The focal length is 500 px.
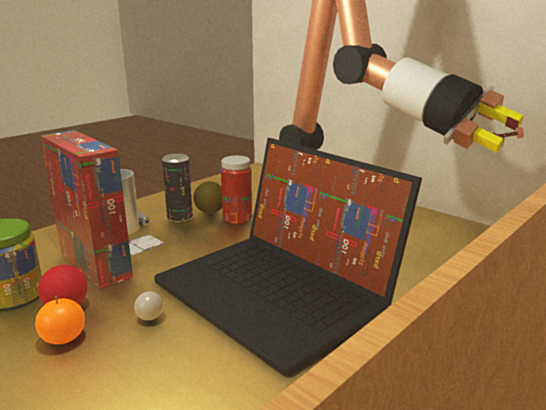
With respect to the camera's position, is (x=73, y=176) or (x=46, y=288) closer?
(x=46, y=288)

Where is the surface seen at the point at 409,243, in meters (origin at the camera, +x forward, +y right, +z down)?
(0.942, 0.255, 0.071)

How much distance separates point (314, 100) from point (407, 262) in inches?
12.91

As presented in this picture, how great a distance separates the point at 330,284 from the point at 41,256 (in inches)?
20.32

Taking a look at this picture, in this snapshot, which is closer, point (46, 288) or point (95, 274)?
point (46, 288)

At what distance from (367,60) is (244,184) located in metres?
0.35

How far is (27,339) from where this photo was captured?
0.67 m

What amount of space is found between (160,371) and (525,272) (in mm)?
433

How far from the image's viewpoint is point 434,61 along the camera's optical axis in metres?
1.00

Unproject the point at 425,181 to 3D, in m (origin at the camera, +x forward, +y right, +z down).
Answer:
(1.088, 0.330, -0.051)

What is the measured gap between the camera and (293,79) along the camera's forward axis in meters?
1.26

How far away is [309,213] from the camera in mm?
829

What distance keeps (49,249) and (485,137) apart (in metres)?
0.75

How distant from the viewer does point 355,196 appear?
0.76 m

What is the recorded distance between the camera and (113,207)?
2.514ft

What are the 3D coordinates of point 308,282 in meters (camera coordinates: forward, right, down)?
(0.783, 0.055, 0.120)

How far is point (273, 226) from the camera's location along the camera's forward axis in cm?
88.9

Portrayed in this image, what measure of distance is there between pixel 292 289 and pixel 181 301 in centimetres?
16.8

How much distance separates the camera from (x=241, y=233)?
982 mm

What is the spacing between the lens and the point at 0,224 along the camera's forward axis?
0.75m
